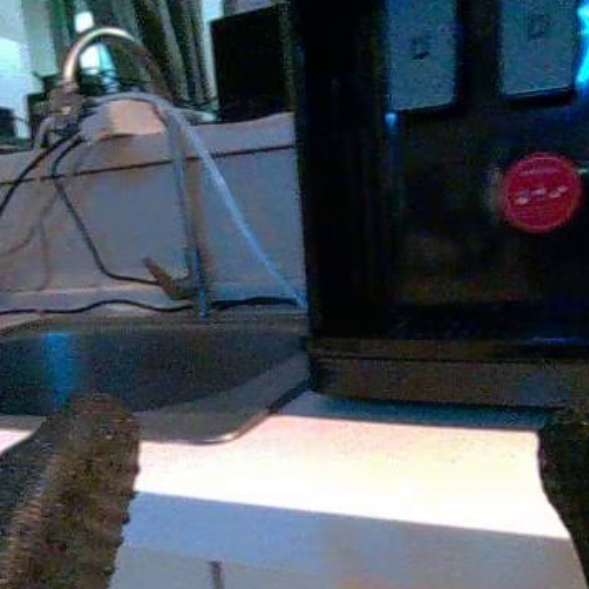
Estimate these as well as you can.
Tell me how wide the red round sticker seen at (543, 189) is. Roughly is fine.
5 cm
